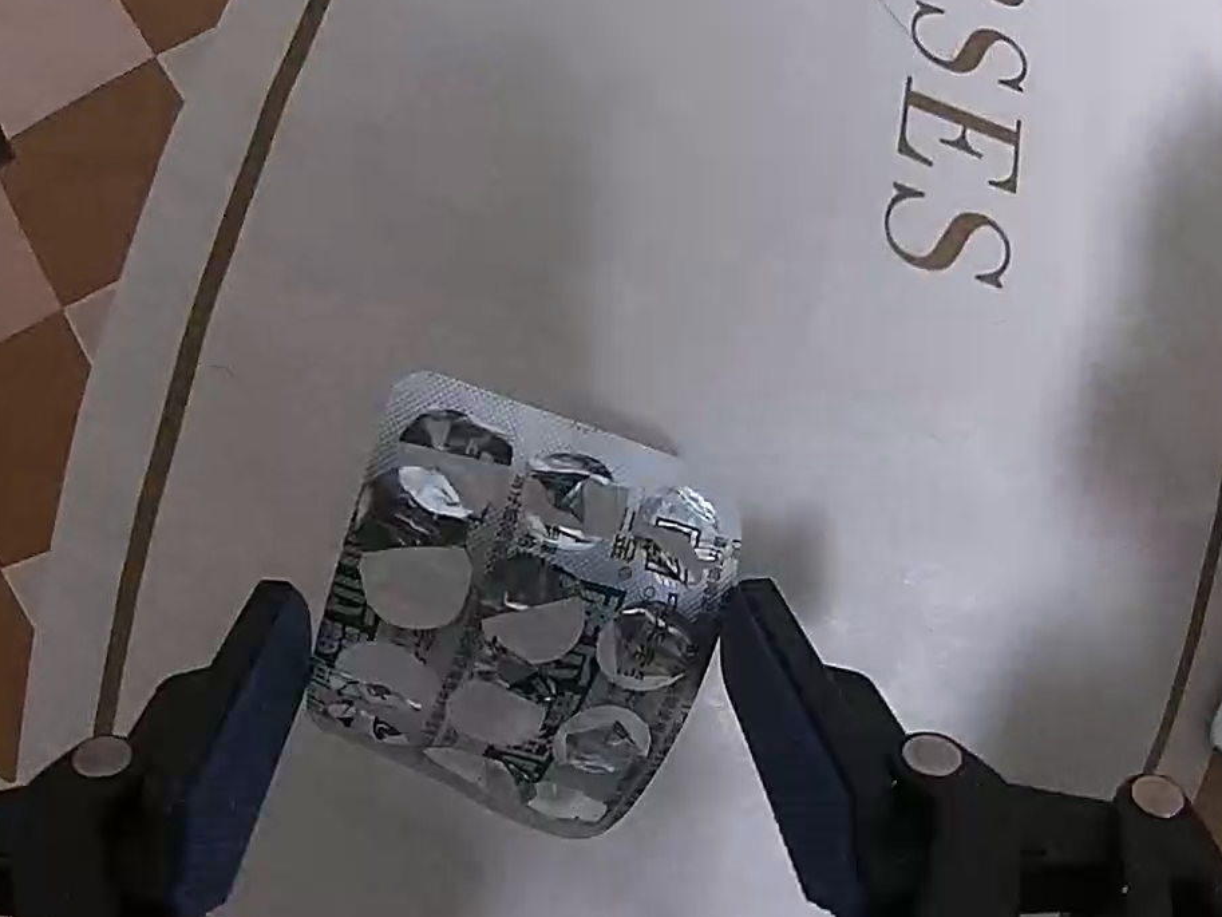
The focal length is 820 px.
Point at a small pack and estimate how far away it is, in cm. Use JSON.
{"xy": [528, 608], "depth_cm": 10.7}
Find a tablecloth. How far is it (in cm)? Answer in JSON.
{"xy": [641, 72], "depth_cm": 15.0}
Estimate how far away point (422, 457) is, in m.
0.11
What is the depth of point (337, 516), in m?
0.15
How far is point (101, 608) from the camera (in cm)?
15.0
